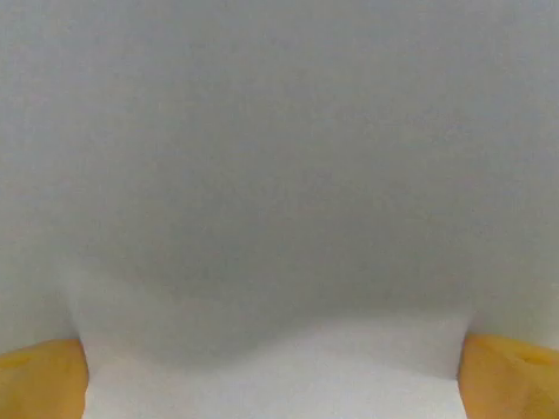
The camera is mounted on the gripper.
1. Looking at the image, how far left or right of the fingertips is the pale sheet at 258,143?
My estimate is 0.2 centimeters to the left.
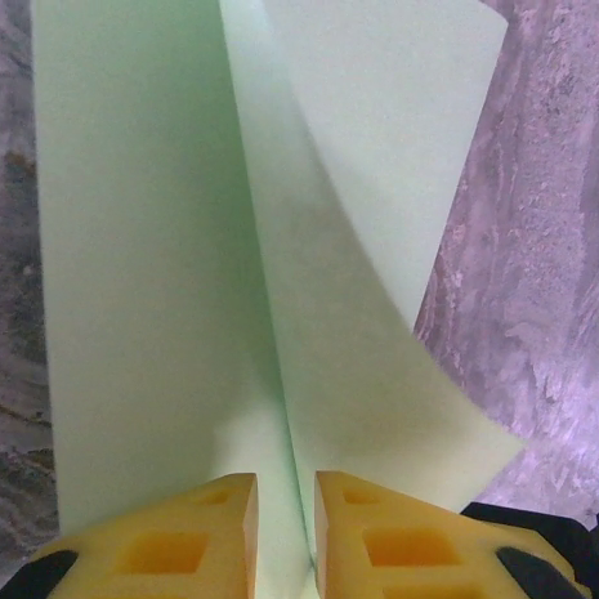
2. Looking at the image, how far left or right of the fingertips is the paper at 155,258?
My estimate is 2.0 centimeters to the left.
